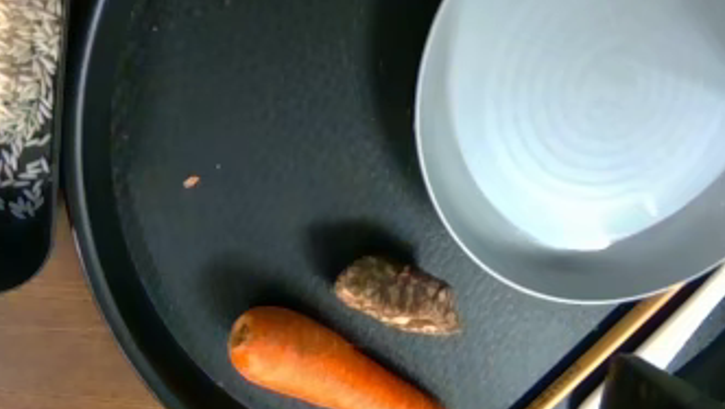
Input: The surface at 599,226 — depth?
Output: Maybe 0.336 m.
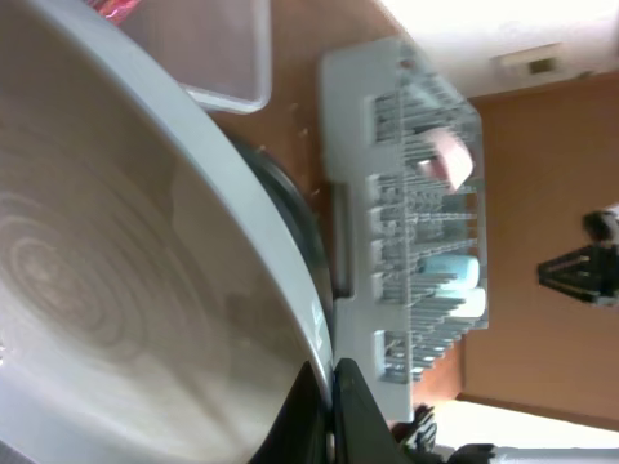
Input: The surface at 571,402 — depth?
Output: Maybe 0.990 m.
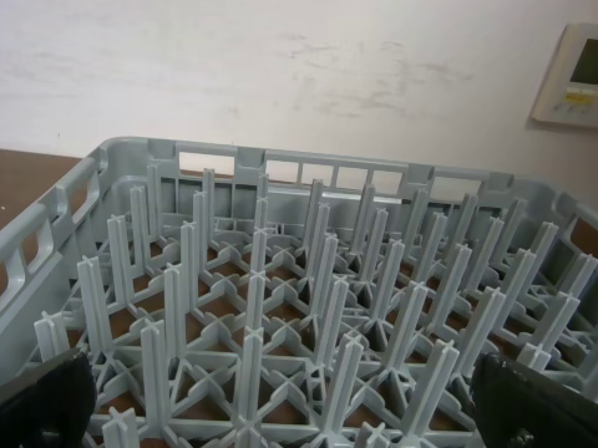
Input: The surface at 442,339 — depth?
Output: Maybe 0.349 m.
